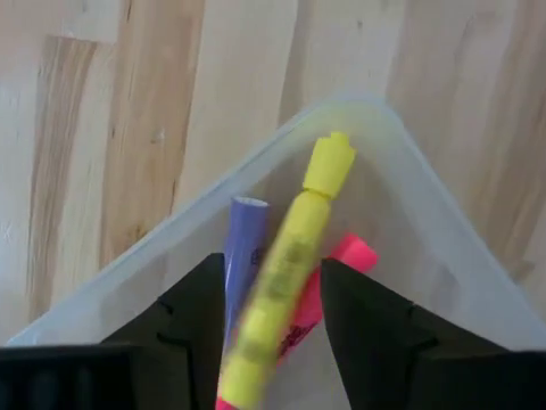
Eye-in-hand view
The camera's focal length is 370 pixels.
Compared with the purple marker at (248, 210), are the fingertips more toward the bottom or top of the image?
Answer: bottom
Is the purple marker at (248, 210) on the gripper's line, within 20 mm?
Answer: yes
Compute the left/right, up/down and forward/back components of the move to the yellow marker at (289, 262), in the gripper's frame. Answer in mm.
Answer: right: 10 mm, down: 22 mm, forward: 47 mm
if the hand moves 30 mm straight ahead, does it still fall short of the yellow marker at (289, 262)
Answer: yes
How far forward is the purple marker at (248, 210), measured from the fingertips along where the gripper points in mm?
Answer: 64 mm
